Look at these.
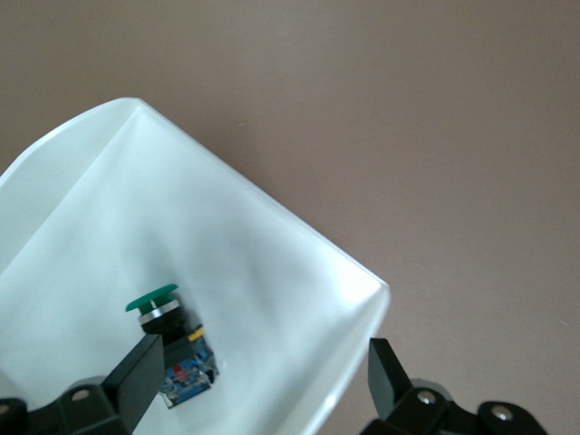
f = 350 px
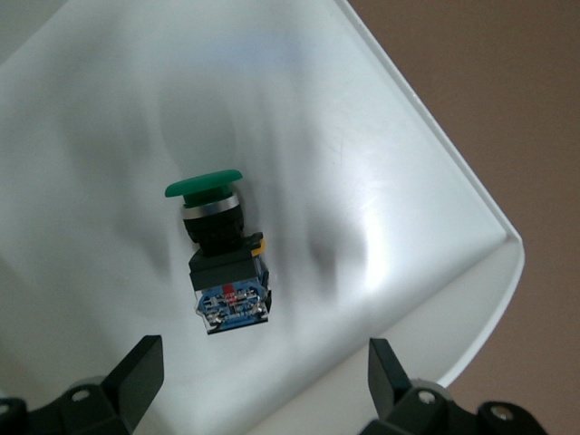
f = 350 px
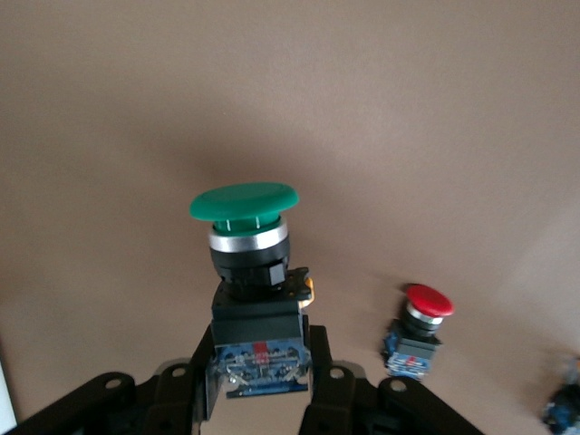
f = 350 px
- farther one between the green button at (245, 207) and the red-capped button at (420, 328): the red-capped button
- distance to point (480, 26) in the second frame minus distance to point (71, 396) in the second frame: 129 mm
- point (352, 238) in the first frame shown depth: 327 mm
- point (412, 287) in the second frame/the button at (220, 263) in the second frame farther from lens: point (412, 287) in the second frame
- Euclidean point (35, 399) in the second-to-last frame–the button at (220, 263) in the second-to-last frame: 161 mm
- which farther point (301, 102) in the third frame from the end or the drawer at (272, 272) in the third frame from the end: point (301, 102) in the third frame from the end
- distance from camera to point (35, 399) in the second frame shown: 216 mm
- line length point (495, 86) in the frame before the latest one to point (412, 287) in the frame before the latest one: 152 mm
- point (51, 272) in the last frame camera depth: 303 mm
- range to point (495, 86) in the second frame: 239 mm
